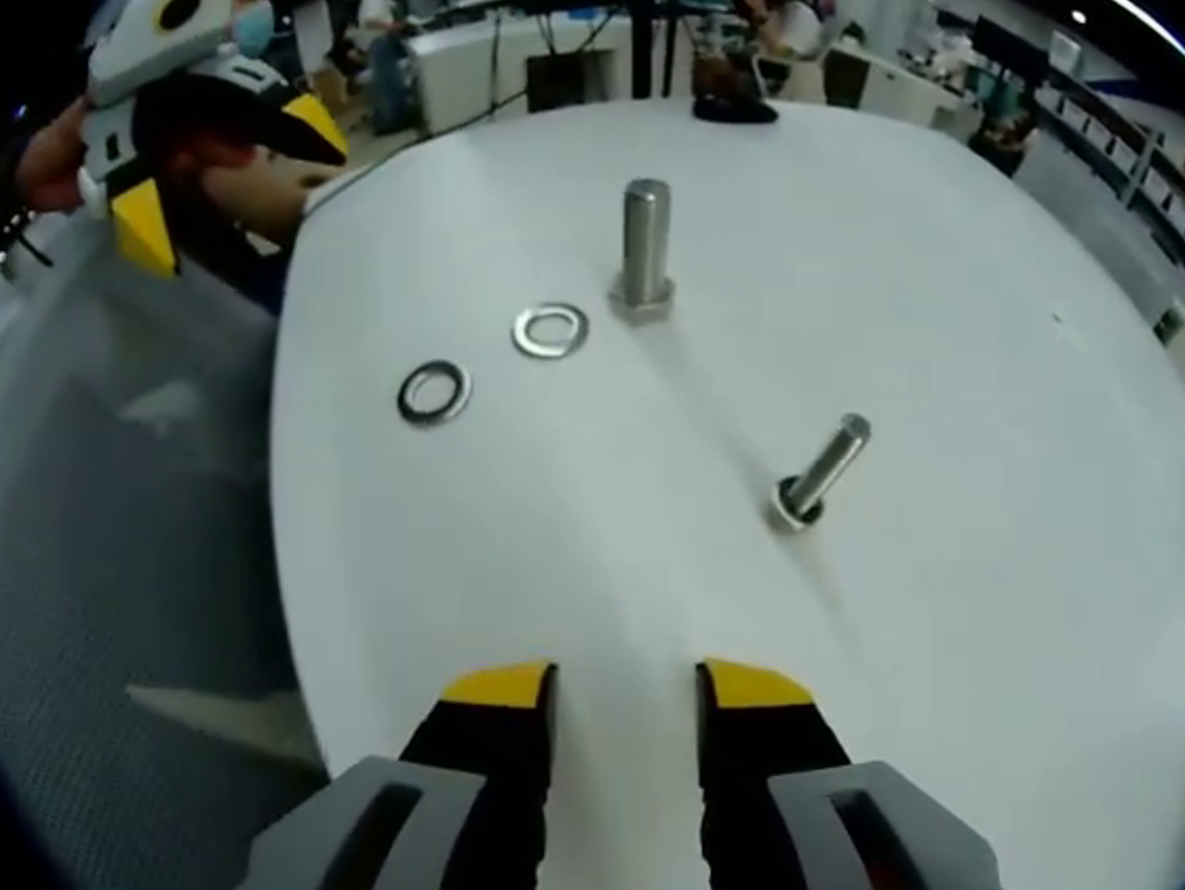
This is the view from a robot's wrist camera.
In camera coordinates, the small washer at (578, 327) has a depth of 205 millimetres.
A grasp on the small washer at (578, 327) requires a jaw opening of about 36 millimetres.
